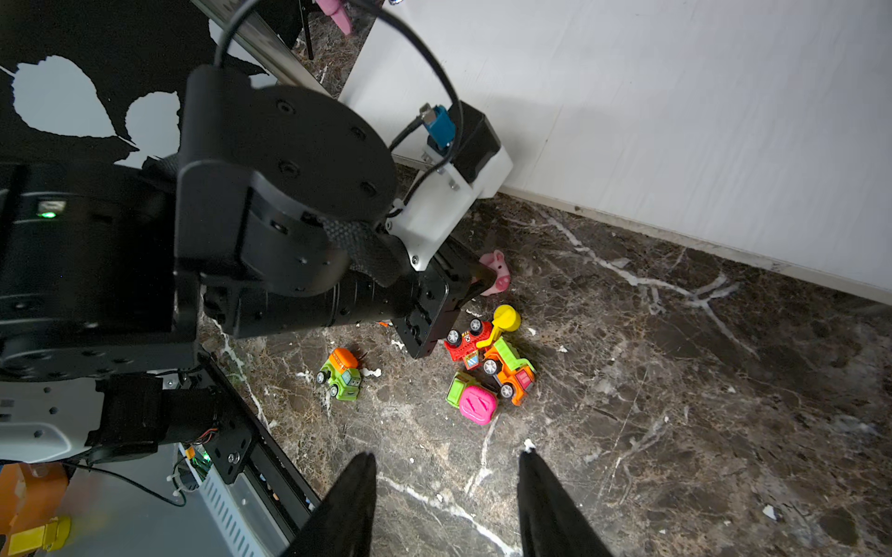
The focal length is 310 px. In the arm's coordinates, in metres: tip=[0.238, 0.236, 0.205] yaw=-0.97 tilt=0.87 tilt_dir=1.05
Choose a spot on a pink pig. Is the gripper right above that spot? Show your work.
Pink pig: at (494, 260)
Where the gripper would land: (550, 418)
Error right in the picture ~ -0.033 m
Error up in the picture ~ 0.127 m
Picture right, in the arm's axes = (cos(yaw), sin(yaw)) = (cos(-0.97), sin(-0.97)) = (0.565, -0.825)
Picture up, in the arm's axes = (-sin(yaw), cos(yaw)) = (0.825, 0.565)
Move = error right * picture right + error up * picture up = -0.033 * (0.565, -0.825) + 0.127 * (0.825, 0.565) = (0.086, 0.099) m
Goal = tip + move = (0.238, 0.236) + (0.086, 0.099) = (0.324, 0.335) m
Length of the move = sqrt(0.086**2 + 0.099**2) = 0.131 m
Lined up (within 0.02 m)? 0.131 >= 0.02, so no
